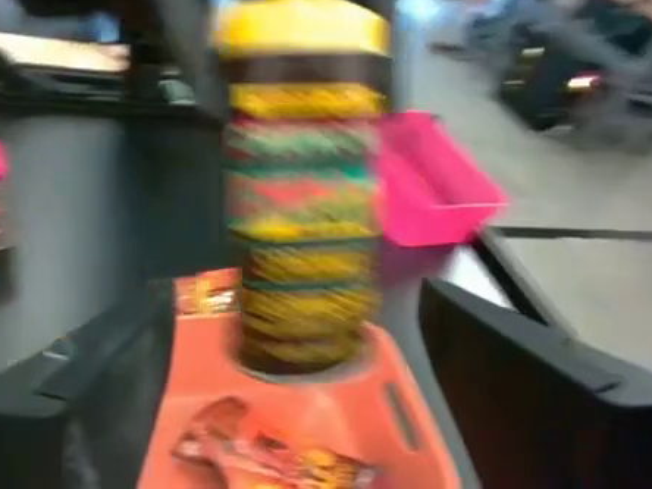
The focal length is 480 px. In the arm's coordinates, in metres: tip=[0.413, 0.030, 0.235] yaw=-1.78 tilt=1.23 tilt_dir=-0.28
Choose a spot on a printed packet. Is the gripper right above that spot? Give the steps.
Printed packet: at (265, 453)
Going straight down, the gripper lands: below the image
Error right in the image ~ 0.034 m
Error up in the image ~ 0.059 m
Image right, in the arm's axes = (cos(yaw), sin(yaw)) = (cos(-1.78), sin(-1.78)) = (-0.208, -0.978)
Image up, in the arm's axes = (-sin(yaw), cos(yaw)) = (0.978, -0.208)
Move = error right * image right + error up * image up = 0.034 * (-0.208, -0.978) + 0.059 * (0.978, -0.208) = (0.051, -0.046) m
New position = tip + move = (0.413, 0.030) + (0.051, -0.046) = (0.464, -0.016) m
Distance to move = sqrt(0.051**2 + (-0.046)**2) = 0.069 m
Lined up (within 0.02 m)? 0.069 >= 0.02, so no
